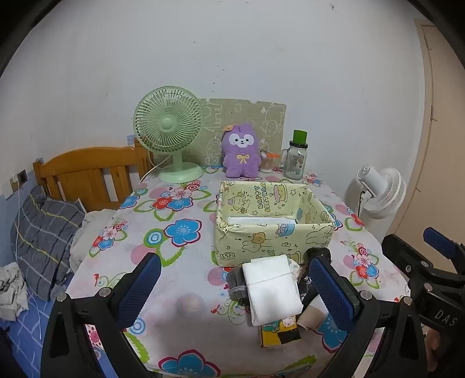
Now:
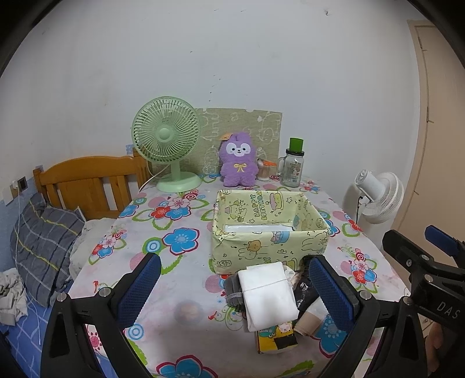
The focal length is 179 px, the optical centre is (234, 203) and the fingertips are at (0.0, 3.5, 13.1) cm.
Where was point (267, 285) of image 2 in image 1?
[270, 279]
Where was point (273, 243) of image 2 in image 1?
[278, 236]
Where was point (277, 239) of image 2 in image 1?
[282, 231]
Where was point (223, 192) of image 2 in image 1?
[227, 183]
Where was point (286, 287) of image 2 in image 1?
[290, 281]
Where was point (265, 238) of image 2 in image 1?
[270, 230]
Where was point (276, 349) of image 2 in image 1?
[280, 343]
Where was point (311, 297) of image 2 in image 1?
[313, 292]
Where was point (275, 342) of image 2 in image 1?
[279, 336]
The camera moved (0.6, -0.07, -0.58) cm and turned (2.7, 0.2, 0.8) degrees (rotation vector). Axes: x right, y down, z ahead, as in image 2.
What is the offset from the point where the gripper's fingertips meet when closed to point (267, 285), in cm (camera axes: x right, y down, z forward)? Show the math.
Same point in image 1: (270, 279)
Lens distortion: small
With the camera's turn undone = (270, 279) rotated by (-2.7, -0.2, -0.8) degrees = (271, 289)
Disparity in x = 271 - 267 = 4 px, too small to triangulate
Depth by eye ~ 21.9 cm
Right of the camera ~ 4.4 cm
Down from the camera ~ 11.0 cm
From the fingertips = (right, down, depth) - fingertips = (4.4, 11.0, 21.9) - (0.0, 3.5, 13.1) = (4.4, 7.5, 8.8) cm
Between the fingers? no
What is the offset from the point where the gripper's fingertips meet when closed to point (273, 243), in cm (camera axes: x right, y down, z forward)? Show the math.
Same point in image 1: (278, 236)
Lens distortion: small
With the camera's turn undone = (278, 236) rotated by (-2.7, -0.2, -0.8) degrees = (278, 244)
Disparity in x = 278 - 273 = 5 px, too small to triangulate
Depth by eye ~ 26.7 cm
Right of the camera ~ 6.1 cm
Down from the camera ~ 6.2 cm
From the fingertips = (right, down, depth) - fingertips = (6.1, 6.2, 26.7) - (0.0, 3.5, 13.1) = (6.1, 2.7, 13.6) cm
Between the fingers? no
